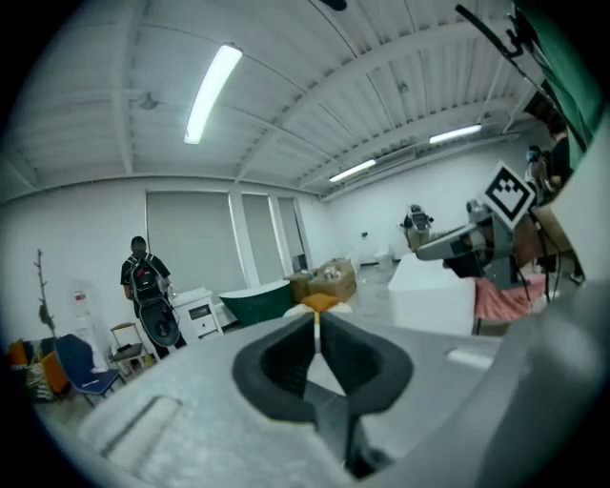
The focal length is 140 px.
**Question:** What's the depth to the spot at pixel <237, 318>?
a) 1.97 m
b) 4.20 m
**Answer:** a

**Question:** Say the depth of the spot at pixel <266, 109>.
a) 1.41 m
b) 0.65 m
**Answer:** a

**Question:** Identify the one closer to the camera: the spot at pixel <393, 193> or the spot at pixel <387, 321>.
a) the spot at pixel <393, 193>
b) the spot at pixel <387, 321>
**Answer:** b

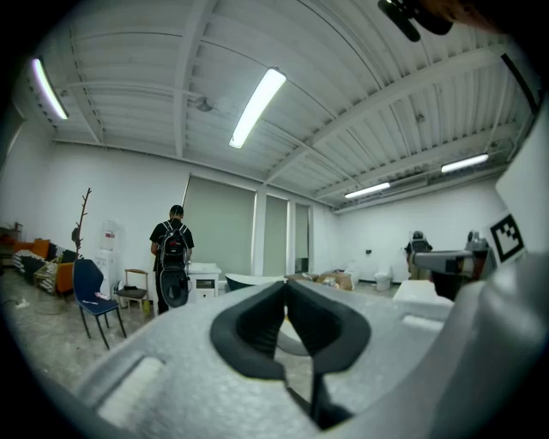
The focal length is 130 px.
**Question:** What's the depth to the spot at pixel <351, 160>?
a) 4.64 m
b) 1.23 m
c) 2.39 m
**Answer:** c

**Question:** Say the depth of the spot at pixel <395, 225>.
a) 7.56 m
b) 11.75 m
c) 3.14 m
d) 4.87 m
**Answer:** c

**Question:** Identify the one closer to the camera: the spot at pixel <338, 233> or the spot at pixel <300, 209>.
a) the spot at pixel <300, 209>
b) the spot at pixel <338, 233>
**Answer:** a

